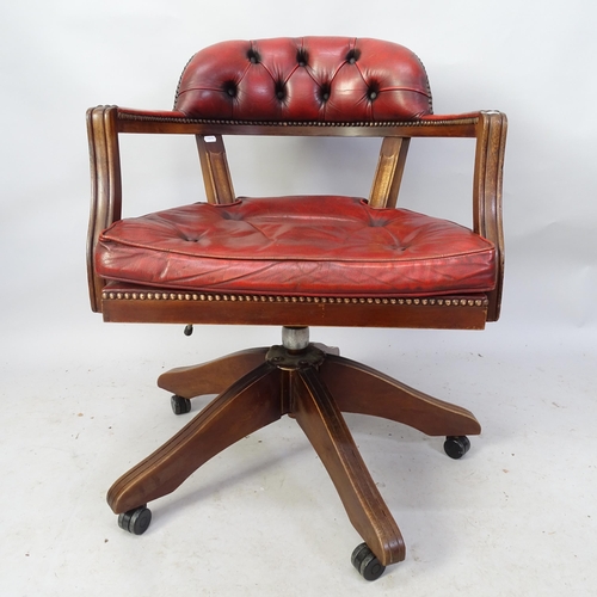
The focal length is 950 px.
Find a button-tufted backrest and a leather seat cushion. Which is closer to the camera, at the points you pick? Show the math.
Button-tufted backrest: at (306, 80), depth ≈ 166.4 cm
Leather seat cushion: at (296, 250), depth ≈ 125.3 cm
Depths: 125.3 < 166.4
Closer to the camera: leather seat cushion
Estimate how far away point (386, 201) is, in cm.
160.3
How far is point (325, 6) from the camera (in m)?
1.876
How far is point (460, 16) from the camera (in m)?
1.889
